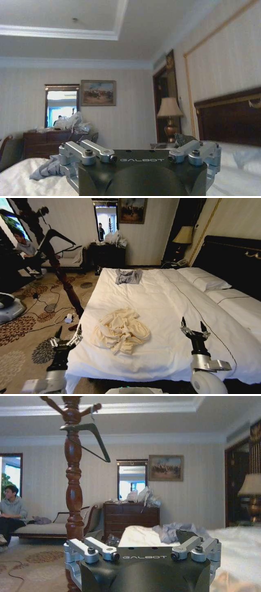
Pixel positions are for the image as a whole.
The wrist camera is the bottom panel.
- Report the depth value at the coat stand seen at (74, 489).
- The depth is 0.77 m.
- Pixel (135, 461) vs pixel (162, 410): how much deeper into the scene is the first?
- Depth difference is 0.96 m.
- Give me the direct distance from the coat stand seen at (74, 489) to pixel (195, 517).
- About 3.47 m.
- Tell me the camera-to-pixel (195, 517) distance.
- Close to 3.72 m.
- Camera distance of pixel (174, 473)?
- Looks like 3.78 m.
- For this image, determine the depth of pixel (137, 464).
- Somewhere near 3.78 m.
